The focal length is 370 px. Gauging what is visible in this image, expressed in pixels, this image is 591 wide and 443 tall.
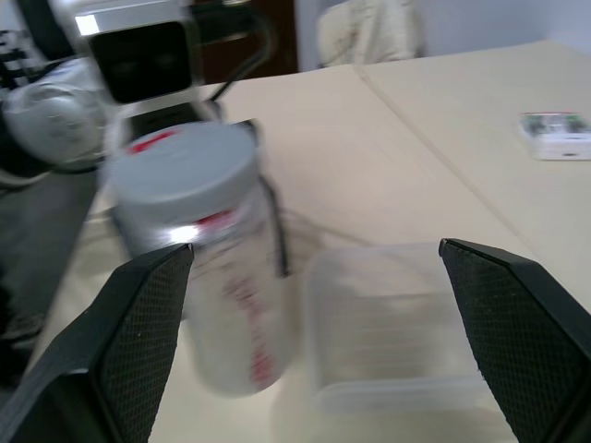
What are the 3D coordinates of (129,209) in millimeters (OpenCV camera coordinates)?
(-49, -3, 113)

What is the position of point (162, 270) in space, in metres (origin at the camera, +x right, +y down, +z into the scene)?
(-0.028, 0.011, 0.079)

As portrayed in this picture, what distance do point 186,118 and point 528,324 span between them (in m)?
0.16

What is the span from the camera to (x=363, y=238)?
33.5 cm

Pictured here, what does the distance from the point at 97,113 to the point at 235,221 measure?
181 mm

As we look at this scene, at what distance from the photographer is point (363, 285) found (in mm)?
290

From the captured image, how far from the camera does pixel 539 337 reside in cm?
6.4

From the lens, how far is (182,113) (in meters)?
0.18

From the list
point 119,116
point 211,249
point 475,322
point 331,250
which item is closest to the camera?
point 475,322

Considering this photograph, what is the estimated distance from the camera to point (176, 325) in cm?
8.7

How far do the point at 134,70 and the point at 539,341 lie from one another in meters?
0.17

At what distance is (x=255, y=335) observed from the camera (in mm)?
147

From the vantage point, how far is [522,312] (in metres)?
0.07

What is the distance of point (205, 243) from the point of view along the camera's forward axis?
114mm

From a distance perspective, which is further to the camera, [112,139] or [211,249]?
[112,139]

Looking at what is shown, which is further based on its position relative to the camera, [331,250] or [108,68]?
[331,250]

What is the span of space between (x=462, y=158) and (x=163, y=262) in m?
0.42

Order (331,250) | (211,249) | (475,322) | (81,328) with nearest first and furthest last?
(81,328), (475,322), (211,249), (331,250)

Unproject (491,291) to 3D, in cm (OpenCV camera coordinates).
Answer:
(4.4, 1.5, 7.8)

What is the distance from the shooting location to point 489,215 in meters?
0.35

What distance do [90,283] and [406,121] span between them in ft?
1.42

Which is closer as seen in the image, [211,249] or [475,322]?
[475,322]

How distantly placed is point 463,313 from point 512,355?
0.02m
